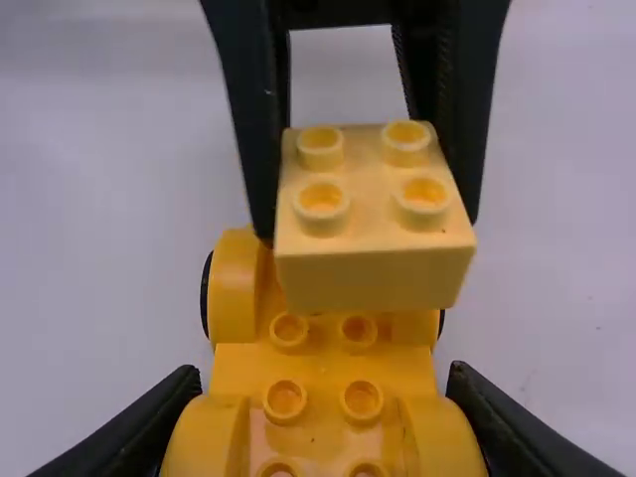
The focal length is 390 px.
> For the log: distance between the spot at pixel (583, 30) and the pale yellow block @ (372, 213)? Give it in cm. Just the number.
32.1
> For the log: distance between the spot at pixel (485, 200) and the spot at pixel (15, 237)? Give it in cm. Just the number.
18.1
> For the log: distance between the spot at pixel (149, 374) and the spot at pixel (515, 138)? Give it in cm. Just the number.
18.5
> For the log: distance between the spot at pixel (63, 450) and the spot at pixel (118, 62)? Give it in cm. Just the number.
22.4
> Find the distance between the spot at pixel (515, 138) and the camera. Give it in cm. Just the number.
18.8
